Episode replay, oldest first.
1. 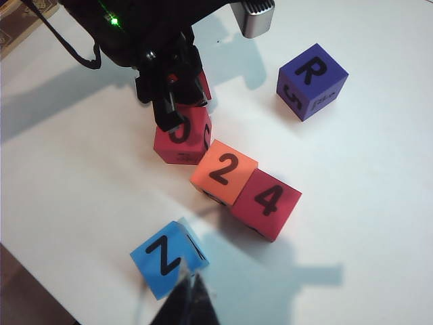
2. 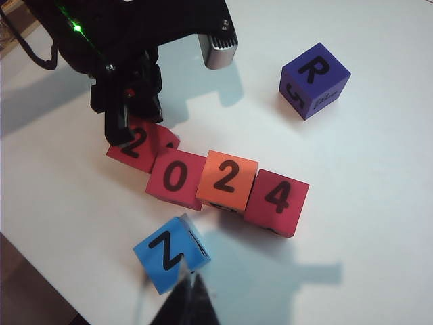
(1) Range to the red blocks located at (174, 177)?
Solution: approx. 30.7 cm
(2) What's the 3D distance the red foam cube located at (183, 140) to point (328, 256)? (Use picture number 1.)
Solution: approx. 19.0 cm
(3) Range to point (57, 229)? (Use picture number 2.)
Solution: approx. 35.5 cm
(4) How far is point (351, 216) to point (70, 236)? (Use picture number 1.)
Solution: approx. 30.9 cm
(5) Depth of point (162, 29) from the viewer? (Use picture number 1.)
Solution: approx. 21.5 cm
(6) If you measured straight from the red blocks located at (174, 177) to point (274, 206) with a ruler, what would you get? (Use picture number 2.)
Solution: approx. 10.1 cm
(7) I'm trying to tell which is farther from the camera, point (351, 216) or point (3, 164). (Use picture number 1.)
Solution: point (3, 164)
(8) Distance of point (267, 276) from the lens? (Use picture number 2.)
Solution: approx. 31.9 cm
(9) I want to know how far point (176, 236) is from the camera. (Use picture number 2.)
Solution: approx. 29.0 cm
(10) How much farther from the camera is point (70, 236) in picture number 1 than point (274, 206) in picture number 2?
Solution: 5.9 cm
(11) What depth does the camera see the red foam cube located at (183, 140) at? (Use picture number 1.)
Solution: approx. 31.3 cm
